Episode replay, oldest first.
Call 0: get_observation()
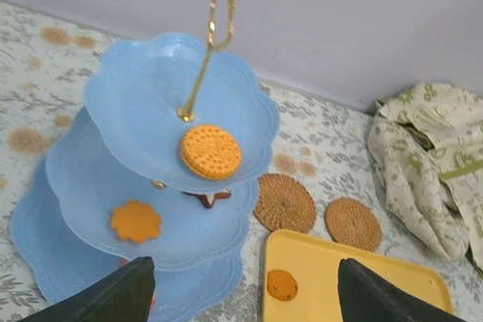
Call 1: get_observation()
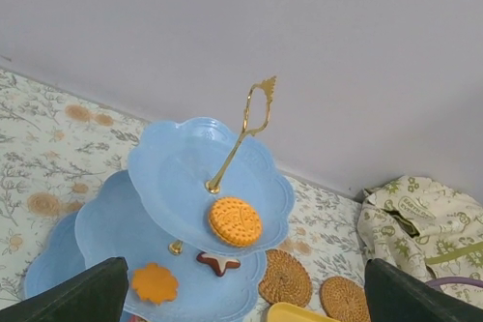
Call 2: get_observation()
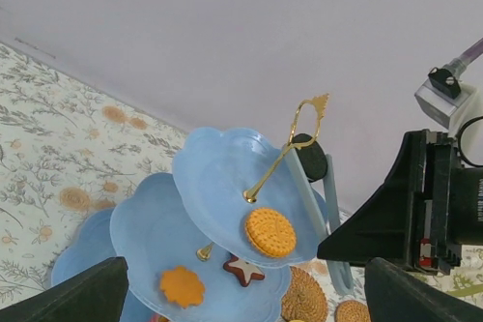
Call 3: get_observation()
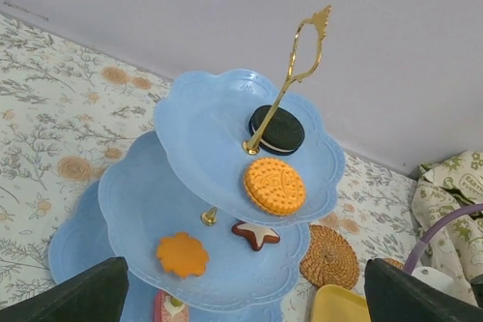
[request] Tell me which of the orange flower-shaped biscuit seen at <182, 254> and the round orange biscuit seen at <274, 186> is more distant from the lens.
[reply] The orange flower-shaped biscuit.
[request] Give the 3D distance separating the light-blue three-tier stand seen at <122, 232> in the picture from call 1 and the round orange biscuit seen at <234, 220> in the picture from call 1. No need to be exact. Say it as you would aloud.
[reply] One hundred thirty-four millimetres.
